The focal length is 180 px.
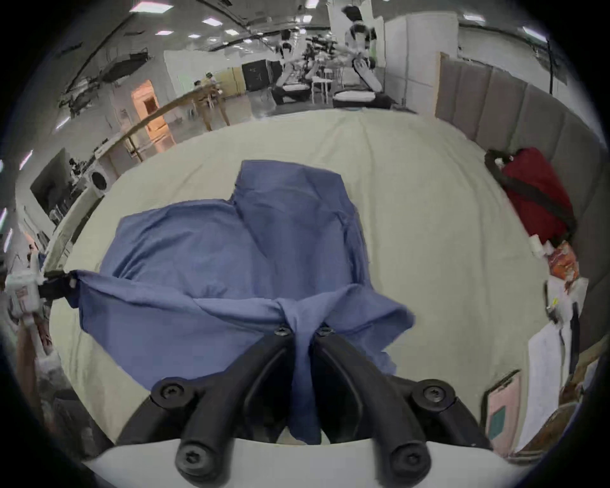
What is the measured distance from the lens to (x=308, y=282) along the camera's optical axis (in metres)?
0.159

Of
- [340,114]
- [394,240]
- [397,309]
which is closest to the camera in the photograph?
[397,309]

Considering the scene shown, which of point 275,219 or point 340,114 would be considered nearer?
point 275,219

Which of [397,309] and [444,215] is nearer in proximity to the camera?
[397,309]

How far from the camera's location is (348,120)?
0.528 metres

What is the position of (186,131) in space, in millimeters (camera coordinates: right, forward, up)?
(-2990, 3330, 2861)

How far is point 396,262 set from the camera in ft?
0.648

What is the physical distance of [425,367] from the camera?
0.407ft

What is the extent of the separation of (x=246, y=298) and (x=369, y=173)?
0.294m

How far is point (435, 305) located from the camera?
6.28 inches

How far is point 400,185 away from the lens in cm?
28.0

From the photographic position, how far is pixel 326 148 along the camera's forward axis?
39.0 cm

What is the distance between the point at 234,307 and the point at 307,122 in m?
0.630

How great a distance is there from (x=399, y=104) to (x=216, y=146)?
3141mm

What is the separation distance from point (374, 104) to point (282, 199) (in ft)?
6.960

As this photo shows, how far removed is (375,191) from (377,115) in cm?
55.1

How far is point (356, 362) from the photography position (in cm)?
6.7

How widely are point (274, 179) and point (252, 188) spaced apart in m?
0.038

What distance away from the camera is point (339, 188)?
253 millimetres

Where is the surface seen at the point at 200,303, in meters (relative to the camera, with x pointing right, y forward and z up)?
(-0.100, 0.148, -0.057)

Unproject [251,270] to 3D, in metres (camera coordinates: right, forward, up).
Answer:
(-0.055, 0.180, -0.027)

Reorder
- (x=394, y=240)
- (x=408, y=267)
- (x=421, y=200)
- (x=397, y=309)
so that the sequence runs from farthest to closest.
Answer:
1. (x=421, y=200)
2. (x=394, y=240)
3. (x=408, y=267)
4. (x=397, y=309)

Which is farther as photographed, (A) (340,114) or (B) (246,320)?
(A) (340,114)
